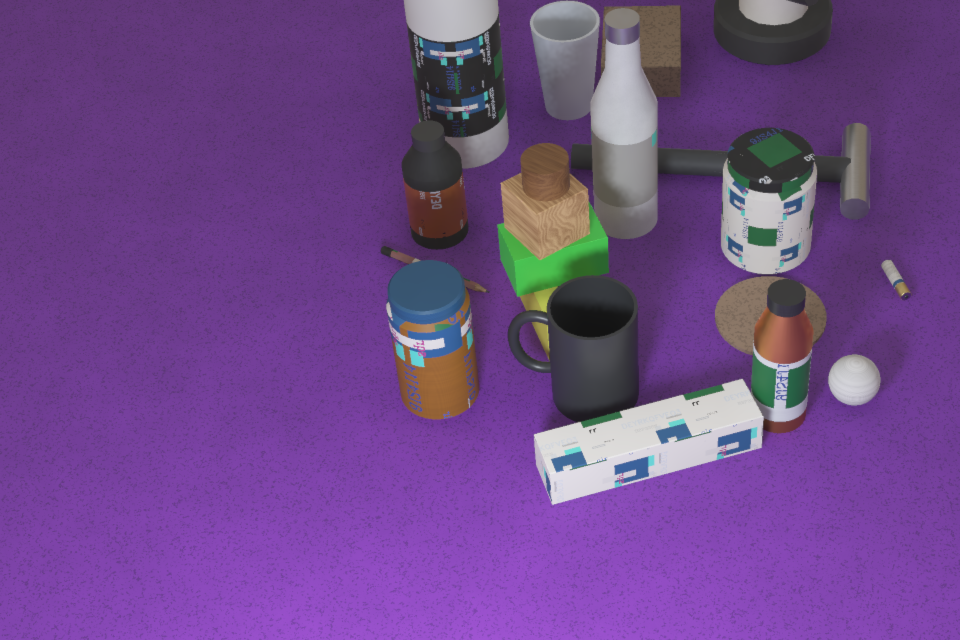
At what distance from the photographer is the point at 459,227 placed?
161.8cm

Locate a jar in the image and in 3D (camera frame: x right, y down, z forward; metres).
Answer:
(768, 200), at (0.252, -0.104, 1.499)

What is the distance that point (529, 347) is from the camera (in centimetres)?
152.8

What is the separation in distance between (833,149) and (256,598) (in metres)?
0.728

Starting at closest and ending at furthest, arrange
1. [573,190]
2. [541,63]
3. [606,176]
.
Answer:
[573,190], [606,176], [541,63]

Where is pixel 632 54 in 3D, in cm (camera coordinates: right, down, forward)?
(13.2, -23.0, 148.4)

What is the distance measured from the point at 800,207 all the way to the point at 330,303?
43.5 centimetres

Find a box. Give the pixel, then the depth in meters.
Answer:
(648, 441), 1.389 meters

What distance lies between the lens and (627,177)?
156.2cm

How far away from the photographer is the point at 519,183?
145.8 centimetres

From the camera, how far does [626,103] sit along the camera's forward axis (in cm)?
151.0

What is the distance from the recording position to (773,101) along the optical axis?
68.59 inches

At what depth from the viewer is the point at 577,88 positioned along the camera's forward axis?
1714 millimetres

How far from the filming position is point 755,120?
5.654ft

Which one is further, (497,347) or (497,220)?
(497,220)

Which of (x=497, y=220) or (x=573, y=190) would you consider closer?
(x=573, y=190)

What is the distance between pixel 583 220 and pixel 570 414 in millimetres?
166

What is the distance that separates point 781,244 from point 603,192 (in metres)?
0.171

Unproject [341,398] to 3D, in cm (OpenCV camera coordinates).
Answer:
(-12.1, 6.9, 150.2)
